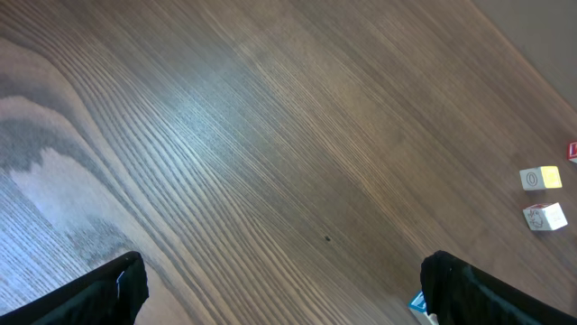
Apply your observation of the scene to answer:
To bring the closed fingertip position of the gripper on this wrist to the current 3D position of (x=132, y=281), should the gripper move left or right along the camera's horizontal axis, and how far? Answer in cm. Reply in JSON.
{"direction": "left", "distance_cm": 4.6}

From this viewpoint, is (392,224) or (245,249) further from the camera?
(392,224)

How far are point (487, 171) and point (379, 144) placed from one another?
17.0 cm

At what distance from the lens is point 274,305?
31.1 centimetres

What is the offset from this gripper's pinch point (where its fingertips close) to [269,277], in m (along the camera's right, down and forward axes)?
(-0.020, 0.090, 0.221)

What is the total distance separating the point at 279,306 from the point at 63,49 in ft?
1.212

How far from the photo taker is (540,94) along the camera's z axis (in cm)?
46.9

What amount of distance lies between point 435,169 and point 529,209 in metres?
0.146

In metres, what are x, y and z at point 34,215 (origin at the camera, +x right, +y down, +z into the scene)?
(-0.248, 0.051, 0.283)

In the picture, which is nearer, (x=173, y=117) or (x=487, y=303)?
(x=487, y=303)

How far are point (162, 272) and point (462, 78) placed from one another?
0.481 meters

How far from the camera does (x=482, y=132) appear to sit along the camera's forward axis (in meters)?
0.426

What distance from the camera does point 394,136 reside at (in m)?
0.390

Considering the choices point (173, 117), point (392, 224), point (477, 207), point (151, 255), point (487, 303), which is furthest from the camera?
point (477, 207)

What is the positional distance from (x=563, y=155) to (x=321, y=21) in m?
0.427

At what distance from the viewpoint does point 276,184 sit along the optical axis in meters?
0.340

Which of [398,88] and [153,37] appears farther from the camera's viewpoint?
[398,88]

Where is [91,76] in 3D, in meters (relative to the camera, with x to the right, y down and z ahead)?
(-0.220, -0.097, 0.323)

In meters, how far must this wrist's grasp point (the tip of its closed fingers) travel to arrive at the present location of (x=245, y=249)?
0.234

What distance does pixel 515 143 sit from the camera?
1.427ft

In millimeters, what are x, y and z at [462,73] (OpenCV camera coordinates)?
(264, -137, 442)

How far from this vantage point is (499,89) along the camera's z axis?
45.2cm

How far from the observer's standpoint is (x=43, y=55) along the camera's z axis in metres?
0.317

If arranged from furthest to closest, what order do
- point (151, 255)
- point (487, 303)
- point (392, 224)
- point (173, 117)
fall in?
point (392, 224) > point (173, 117) > point (151, 255) > point (487, 303)

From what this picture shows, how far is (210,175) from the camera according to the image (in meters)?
0.327

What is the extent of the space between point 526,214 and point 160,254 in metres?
0.476

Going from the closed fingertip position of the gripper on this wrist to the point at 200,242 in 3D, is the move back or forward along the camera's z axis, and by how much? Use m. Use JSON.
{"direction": "forward", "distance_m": 0.214}
